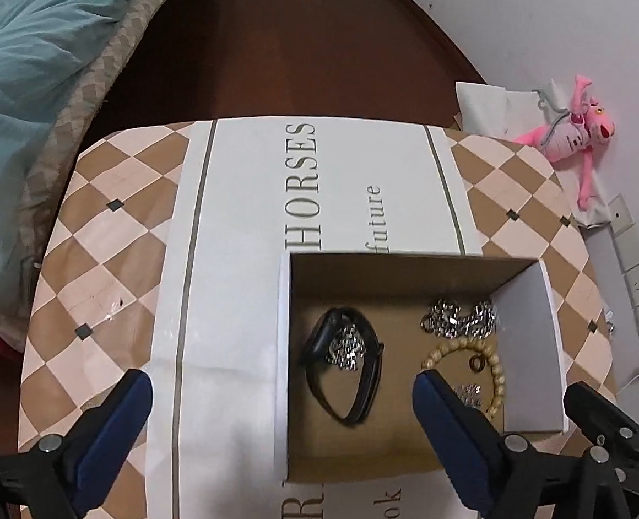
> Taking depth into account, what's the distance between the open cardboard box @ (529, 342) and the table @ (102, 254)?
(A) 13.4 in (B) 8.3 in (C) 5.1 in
A
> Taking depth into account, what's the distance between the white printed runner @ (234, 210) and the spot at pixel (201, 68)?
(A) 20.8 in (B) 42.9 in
B
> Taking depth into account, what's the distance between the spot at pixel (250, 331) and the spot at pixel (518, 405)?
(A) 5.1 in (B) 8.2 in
B
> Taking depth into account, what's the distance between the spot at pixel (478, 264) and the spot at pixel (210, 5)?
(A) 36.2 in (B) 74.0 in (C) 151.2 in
B
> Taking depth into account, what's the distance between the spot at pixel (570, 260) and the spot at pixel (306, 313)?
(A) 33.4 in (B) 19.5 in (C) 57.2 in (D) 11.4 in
D
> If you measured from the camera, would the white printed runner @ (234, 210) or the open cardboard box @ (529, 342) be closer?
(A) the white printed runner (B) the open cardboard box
B
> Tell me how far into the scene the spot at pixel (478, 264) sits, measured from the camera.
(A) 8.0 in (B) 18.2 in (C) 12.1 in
A
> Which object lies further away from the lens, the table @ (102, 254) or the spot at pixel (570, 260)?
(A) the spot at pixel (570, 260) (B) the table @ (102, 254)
A
